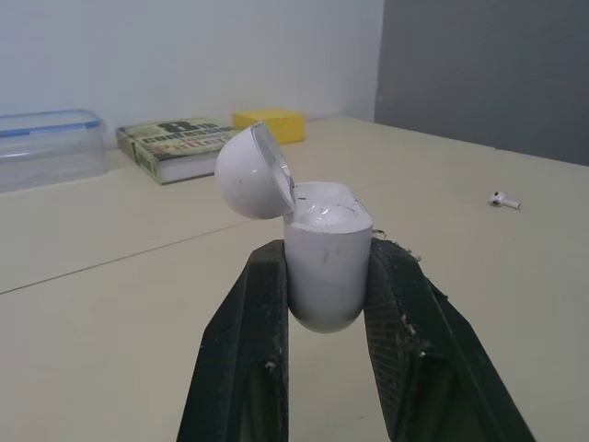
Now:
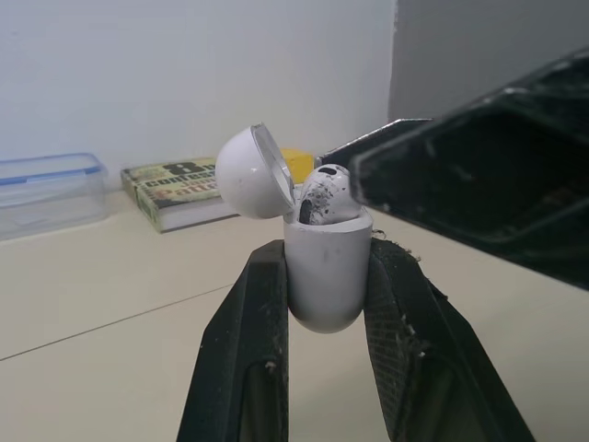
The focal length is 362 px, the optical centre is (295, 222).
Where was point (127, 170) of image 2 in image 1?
[122, 128]
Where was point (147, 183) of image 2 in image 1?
[144, 140]
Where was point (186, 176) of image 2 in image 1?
[182, 133]
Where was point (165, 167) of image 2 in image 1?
[159, 125]
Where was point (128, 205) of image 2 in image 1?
[126, 162]
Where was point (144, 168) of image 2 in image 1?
[138, 126]
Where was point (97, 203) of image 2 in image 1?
[97, 158]
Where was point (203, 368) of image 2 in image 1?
on the gripper
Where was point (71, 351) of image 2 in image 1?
[92, 278]
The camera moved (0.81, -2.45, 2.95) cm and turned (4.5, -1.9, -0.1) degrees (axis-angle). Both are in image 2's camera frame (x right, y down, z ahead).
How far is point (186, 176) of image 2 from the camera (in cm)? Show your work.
Match in image 1: (182, 133)
Lens distortion: small
Without the rotation = (182, 133) rotated by (-4.5, 1.9, 0.1) degrees = (197, 163)
Shift in y = 163 - 176 = -13 px
Pixels from centre = 163 - 222 = -59 px
Depth = (focal length × move down - pixels from centre × move ahead) / shift = (362 × (-2.45) - (-59) × 2.95) / (-13) = (-886.9 - (-174.05)) / (-13) = -712.85 / (-13) = 54.8 cm
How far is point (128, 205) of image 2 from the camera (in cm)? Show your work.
Match in image 1: (126, 162)
Lens distortion: small
Without the rotation = (126, 162) rotated by (-4.5, 1.9, 0.1) degrees = (142, 191)
Shift in x = 142 - 128 = 14 px
Pixels from centre = 142 - 295 = -153 px
Depth = (focal length × move right - pixels from centre × move ahead) / shift = (362 × 0.81 - (-153) × 2.95) / 14 = (293.22 - (-451.35)) / 14 = 744.57 / 14 = 53.2 cm
